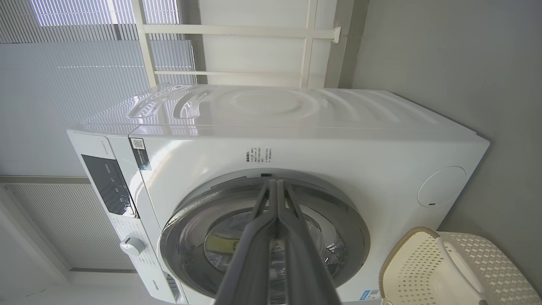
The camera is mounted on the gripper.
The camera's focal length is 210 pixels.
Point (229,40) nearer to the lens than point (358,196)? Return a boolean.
false
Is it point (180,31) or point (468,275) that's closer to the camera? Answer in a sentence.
Point (468,275) is nearer the lens.
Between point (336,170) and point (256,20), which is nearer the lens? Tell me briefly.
Point (336,170), it seems.
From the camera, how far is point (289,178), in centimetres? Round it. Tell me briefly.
35 centimetres or so.
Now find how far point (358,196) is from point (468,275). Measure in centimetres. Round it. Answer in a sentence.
I get 20 centimetres.
